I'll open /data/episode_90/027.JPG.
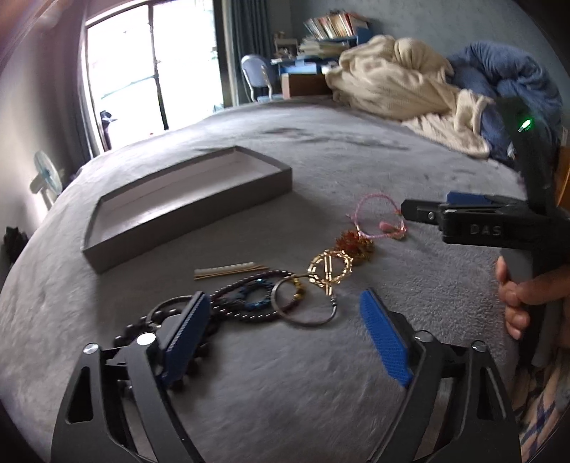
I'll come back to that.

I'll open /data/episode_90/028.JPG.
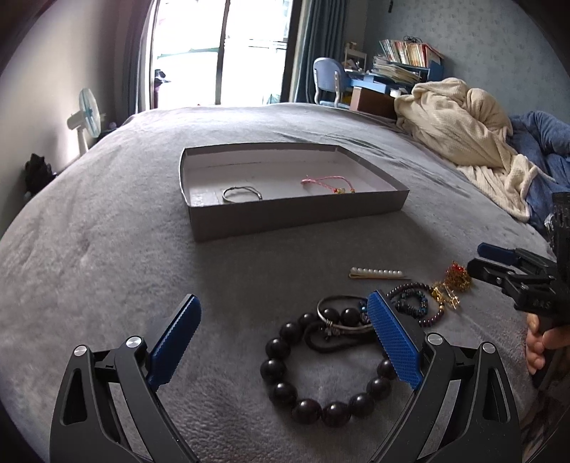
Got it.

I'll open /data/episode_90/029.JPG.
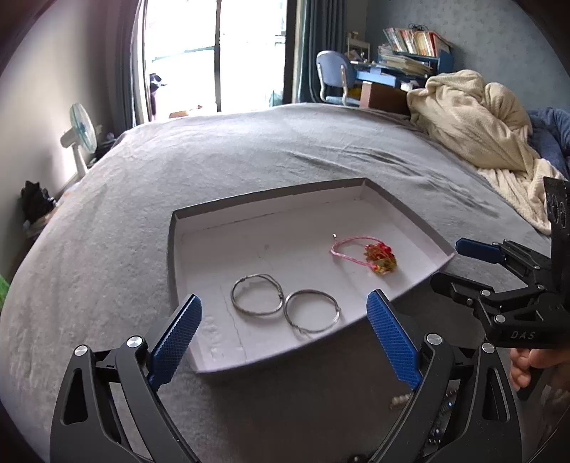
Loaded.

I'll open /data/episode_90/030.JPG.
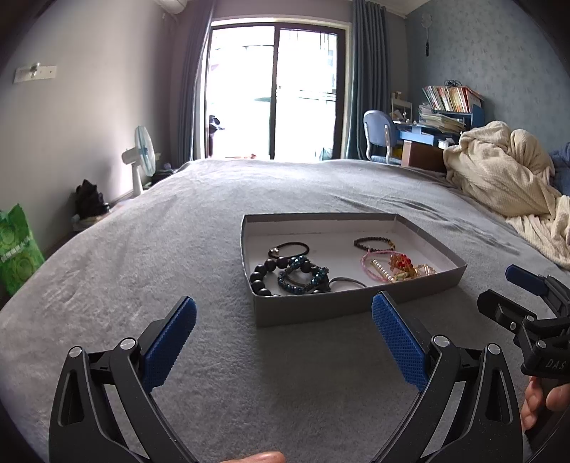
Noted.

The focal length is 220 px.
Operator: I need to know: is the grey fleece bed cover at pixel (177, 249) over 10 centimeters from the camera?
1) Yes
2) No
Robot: 1
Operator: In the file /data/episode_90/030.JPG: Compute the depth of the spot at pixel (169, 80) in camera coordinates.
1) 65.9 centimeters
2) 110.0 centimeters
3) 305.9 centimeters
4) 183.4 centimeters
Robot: 4
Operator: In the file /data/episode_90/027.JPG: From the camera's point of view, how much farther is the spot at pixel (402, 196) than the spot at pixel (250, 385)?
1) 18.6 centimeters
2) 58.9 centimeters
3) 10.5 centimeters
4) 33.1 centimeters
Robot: 1
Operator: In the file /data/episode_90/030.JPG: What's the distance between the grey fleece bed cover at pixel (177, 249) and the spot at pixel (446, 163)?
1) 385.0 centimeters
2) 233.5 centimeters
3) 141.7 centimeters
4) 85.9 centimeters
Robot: 3
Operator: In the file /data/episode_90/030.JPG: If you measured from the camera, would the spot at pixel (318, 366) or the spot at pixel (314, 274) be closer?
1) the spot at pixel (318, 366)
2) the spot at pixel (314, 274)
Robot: 1
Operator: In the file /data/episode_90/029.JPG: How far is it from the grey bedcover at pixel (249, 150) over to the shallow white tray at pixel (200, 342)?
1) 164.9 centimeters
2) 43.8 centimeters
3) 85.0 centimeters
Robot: 2
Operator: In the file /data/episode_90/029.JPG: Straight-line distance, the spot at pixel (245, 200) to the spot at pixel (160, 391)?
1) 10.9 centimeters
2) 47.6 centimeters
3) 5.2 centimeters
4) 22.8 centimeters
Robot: 4
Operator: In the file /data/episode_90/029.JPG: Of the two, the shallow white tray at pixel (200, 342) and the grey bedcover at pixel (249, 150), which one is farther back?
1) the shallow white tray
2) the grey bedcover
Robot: 2
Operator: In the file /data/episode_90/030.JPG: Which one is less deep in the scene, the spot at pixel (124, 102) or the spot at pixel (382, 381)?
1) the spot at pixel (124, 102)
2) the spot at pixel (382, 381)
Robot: 2
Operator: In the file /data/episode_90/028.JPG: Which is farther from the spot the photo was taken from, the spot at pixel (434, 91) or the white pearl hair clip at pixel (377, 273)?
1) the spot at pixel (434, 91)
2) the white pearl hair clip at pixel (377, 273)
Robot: 1
